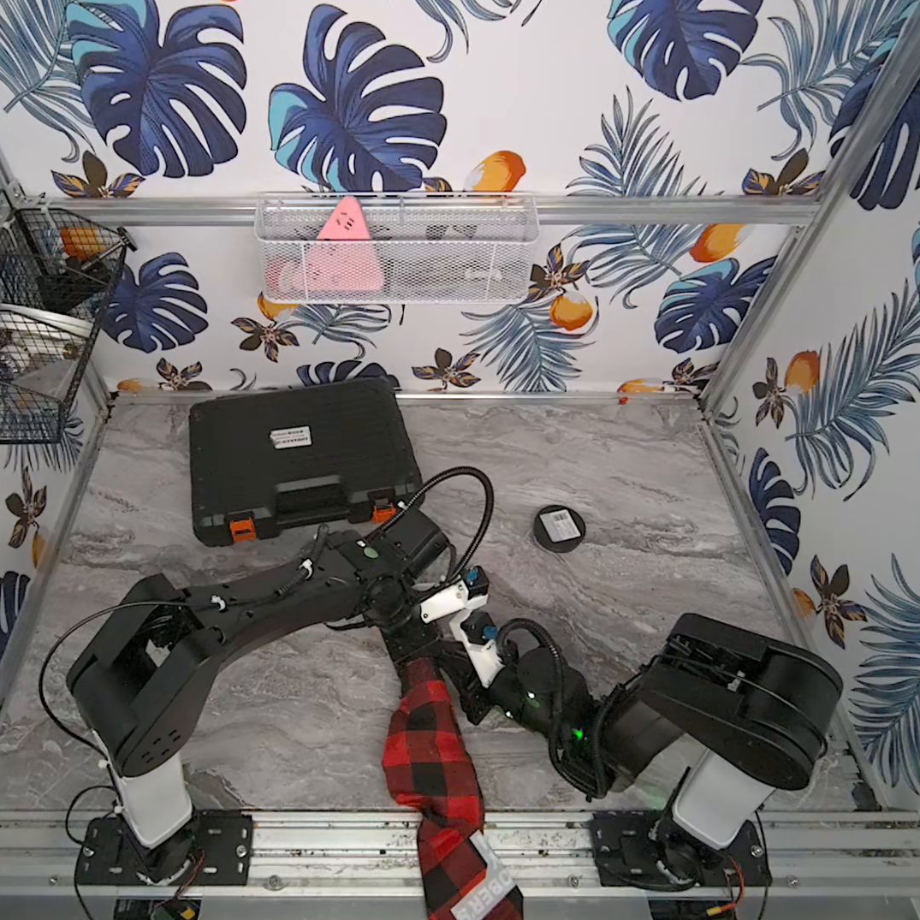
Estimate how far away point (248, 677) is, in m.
0.898
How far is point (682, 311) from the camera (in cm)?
112.6
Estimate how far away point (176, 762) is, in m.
0.571
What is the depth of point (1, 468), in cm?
96.8
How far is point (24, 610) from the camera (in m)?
1.011
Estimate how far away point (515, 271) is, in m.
0.903
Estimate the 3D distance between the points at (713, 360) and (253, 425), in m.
0.873
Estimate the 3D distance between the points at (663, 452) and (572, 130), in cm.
58.0
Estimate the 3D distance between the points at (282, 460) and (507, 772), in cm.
57.5
